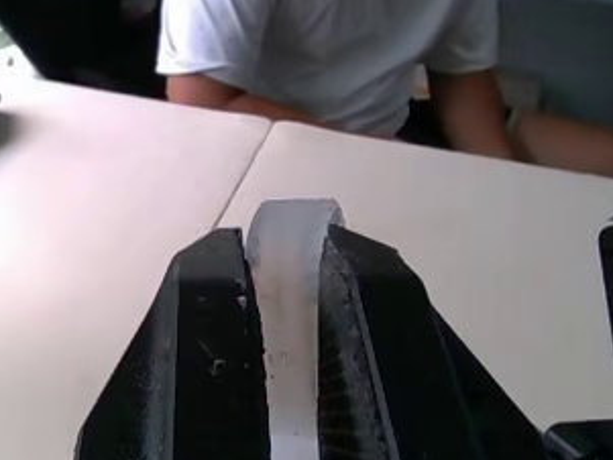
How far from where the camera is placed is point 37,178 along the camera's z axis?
0.572 meters

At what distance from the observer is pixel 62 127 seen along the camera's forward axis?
2.119ft

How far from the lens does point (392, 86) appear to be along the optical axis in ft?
3.645

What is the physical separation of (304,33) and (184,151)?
398 mm

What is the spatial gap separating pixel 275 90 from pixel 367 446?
97.2 centimetres

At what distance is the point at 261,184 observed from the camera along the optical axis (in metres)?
0.614

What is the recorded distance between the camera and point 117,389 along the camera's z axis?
7.2cm

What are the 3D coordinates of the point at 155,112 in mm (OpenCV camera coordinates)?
(-133, -103, 697)

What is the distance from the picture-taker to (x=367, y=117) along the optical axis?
3.661ft

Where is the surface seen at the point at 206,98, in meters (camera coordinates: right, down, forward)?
(-0.117, -0.152, 0.927)

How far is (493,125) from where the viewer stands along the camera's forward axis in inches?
47.74

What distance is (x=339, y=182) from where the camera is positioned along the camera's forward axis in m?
0.635

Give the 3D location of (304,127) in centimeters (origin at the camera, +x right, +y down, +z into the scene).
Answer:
(-0.4, -9.1, 71.7)

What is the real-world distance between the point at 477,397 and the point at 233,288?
0.025 meters

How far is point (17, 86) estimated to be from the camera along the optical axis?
70.2cm
